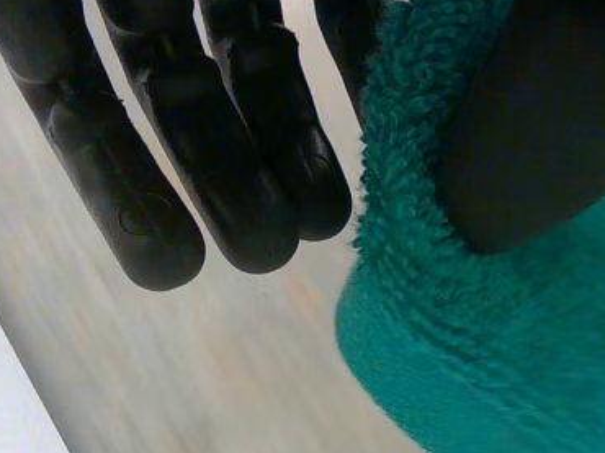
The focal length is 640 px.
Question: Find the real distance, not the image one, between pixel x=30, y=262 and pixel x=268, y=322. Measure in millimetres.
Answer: 243 millimetres

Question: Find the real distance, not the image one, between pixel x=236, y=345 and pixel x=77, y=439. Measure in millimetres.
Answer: 175 millimetres

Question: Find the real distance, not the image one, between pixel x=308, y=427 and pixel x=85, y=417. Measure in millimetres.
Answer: 213 millimetres

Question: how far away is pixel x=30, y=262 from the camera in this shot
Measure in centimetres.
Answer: 63.3 centimetres

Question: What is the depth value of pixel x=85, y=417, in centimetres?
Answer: 60.3 centimetres

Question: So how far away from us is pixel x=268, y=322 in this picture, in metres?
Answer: 0.590 metres

